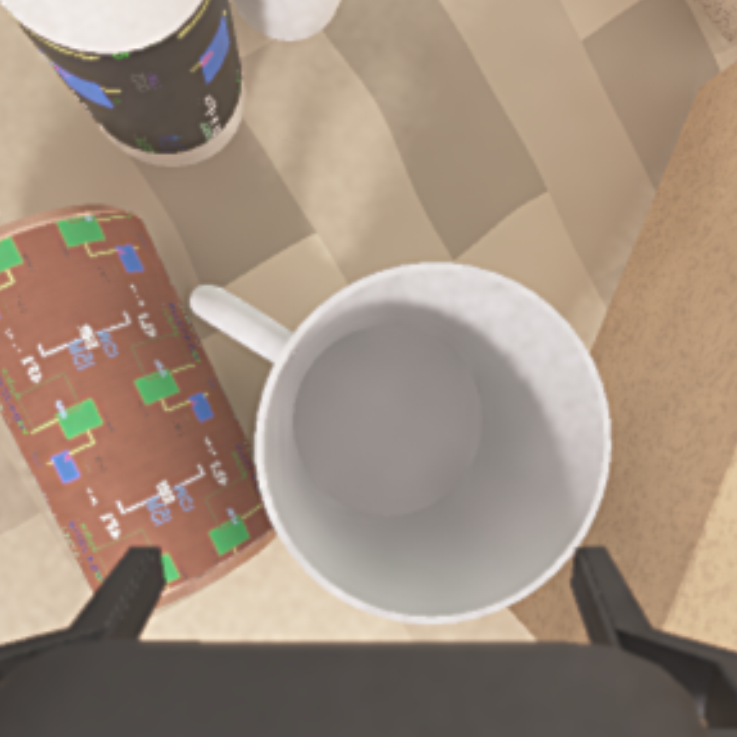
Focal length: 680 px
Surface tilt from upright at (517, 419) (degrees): 4
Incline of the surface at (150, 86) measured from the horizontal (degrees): 90
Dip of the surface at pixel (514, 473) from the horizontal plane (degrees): 86
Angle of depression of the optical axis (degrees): 84
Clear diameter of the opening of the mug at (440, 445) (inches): 4
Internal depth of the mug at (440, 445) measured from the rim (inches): 4
